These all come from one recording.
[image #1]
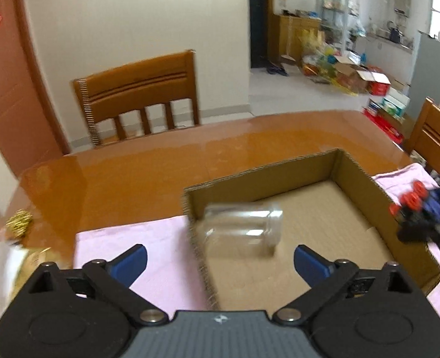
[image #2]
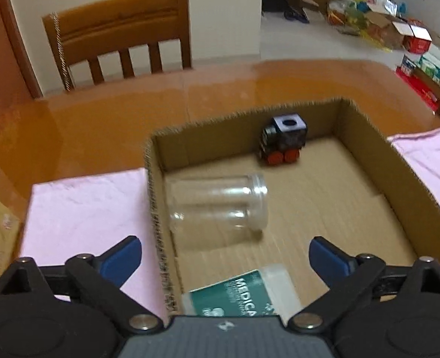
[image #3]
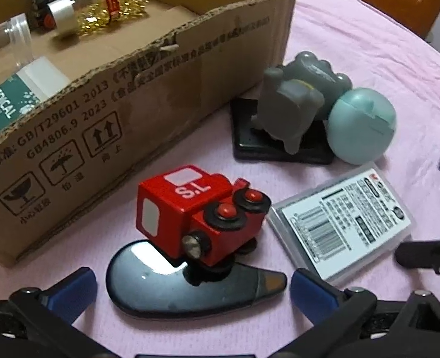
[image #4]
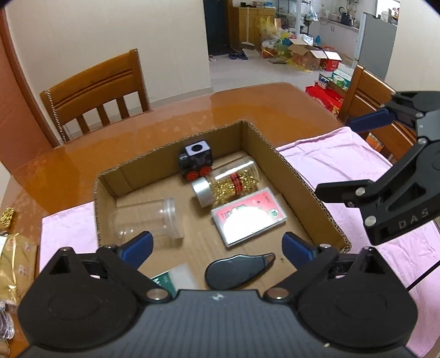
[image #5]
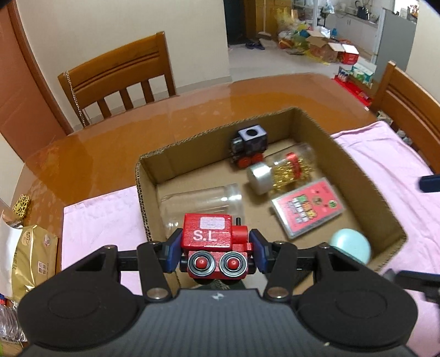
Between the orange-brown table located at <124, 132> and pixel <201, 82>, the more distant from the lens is pixel <201, 82>.
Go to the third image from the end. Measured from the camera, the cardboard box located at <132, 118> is 149 millimeters away.
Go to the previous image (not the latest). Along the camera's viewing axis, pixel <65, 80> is 498 millimeters out.
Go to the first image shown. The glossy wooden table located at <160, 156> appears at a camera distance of 454 millimeters.
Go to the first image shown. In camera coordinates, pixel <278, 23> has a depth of 2903 millimeters.
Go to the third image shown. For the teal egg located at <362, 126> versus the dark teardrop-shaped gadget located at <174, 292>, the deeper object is the teal egg.
